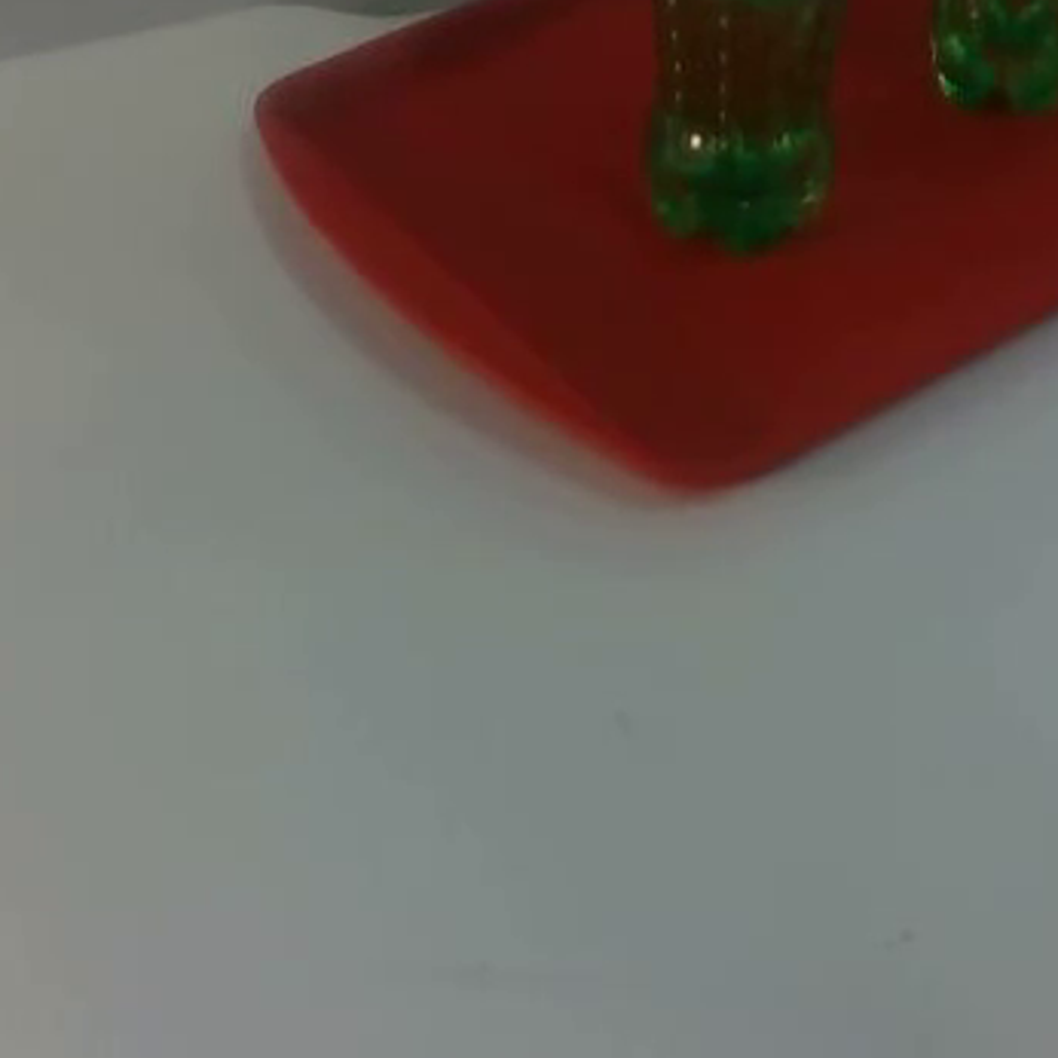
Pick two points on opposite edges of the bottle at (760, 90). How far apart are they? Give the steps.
Actual span: about 5.5 cm
Endpoints: (659, 89), (830, 92)
Span in pixels = sqrt((830 - 659)^2 + (92 - 89)^2) = 171 px
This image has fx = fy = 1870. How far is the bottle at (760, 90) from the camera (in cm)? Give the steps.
Distance = focal length * actual span / span in pixels = 1870 * 5.5 / 171 = 60.1 cm
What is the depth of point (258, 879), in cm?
47.6
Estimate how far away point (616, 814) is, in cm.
48.8
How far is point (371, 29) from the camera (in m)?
0.73
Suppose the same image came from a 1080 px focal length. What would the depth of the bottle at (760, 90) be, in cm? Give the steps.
Distance = focal length * actual span / span in pixels = 1080 * 5.5 / 171 = 34.7 cm
